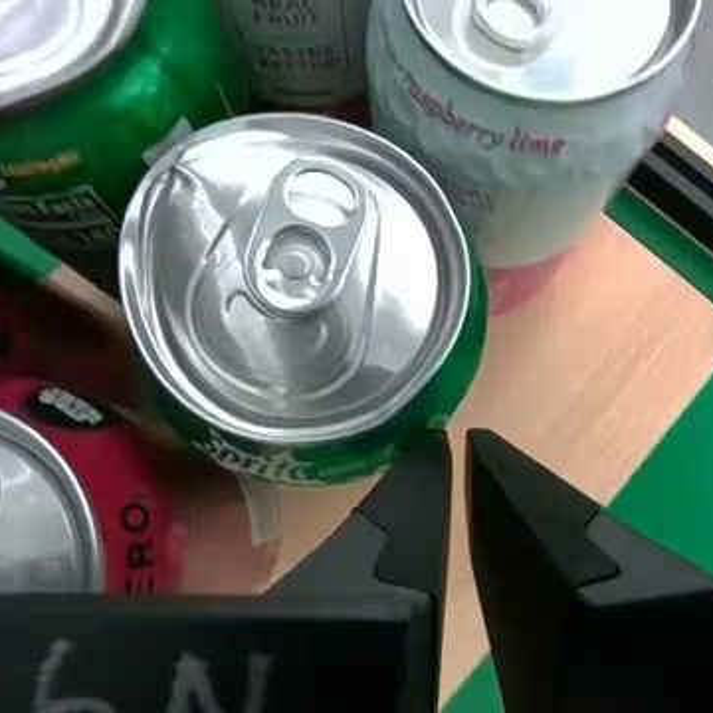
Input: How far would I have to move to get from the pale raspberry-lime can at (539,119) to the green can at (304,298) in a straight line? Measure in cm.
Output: 5.2 centimeters
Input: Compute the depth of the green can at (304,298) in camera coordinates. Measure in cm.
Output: 10.6 centimeters
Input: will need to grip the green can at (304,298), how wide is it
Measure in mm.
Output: 58 millimeters
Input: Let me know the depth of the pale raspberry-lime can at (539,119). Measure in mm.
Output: 113 millimeters
